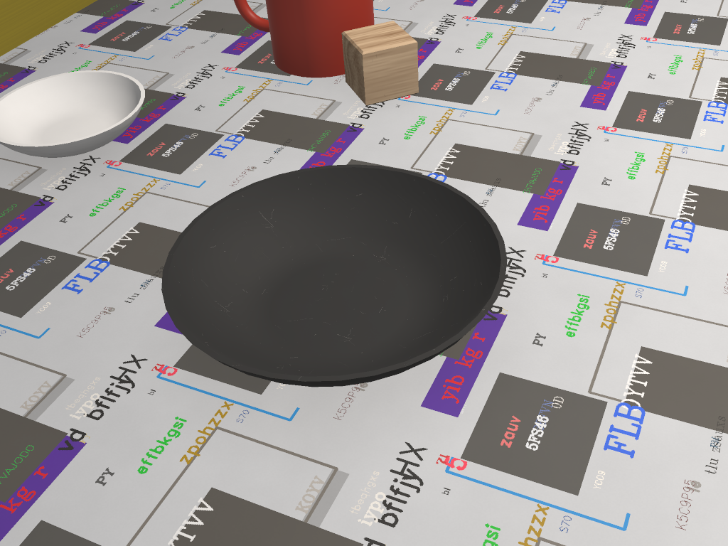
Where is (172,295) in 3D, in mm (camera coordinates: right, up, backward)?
(-94, -11, -413)

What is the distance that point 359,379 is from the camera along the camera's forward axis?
14.27 inches

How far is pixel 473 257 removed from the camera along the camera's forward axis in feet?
1.446

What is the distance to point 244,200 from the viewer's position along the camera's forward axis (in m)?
0.478

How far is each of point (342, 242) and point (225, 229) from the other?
0.067 m

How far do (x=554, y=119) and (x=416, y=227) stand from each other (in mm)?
176

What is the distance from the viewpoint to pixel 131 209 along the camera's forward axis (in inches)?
21.11

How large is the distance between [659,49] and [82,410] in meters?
0.515

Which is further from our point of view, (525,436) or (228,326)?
(228,326)

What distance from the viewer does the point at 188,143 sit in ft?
1.960

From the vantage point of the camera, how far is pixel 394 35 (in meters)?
0.615

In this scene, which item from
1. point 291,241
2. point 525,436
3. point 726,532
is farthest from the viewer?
point 291,241

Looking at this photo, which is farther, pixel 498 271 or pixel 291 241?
pixel 291 241

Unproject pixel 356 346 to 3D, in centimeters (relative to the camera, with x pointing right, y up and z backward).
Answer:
(-0.4, -3.7, -42.0)

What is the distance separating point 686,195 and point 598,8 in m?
0.293

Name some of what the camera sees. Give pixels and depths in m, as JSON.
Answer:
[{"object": "block", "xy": [380, 62], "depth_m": 0.605}]

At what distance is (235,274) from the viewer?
0.459 m

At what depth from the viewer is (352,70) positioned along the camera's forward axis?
62.9cm
